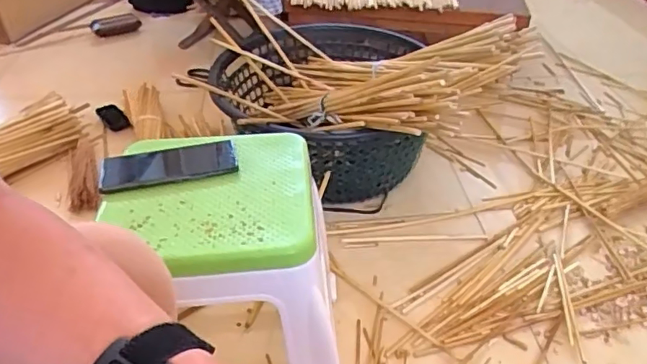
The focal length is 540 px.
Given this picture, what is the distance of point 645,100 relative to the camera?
1.520 m

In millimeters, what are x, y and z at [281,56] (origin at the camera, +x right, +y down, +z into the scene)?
(-105, -320, 1369)

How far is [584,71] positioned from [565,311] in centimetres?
107.4

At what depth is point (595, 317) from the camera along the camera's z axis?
0.887 meters

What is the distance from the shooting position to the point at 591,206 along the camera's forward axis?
1.088 metres

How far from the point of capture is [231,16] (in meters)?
2.064

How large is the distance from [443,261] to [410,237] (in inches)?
3.66

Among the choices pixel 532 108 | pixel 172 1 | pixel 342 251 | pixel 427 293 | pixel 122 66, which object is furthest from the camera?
pixel 172 1

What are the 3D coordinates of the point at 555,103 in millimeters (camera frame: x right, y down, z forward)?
(671, -227, 1494)

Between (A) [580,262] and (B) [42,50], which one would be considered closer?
(A) [580,262]

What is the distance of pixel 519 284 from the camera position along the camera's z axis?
951 mm

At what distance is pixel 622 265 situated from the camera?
977 millimetres

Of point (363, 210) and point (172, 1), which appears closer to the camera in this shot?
point (363, 210)

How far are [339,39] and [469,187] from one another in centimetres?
54.2

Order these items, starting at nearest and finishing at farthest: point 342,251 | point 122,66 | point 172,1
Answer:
point 342,251
point 122,66
point 172,1

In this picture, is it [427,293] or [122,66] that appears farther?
[122,66]

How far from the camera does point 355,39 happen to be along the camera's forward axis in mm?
1418

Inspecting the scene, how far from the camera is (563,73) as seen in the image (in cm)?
166.9

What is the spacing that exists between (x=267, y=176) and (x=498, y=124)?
95.4cm

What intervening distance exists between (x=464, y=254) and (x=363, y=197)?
0.261 m

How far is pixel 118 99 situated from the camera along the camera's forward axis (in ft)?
5.028

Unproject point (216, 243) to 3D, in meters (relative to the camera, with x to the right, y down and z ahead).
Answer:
(-0.114, 0.066, 0.585)

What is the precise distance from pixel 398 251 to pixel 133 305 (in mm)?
815
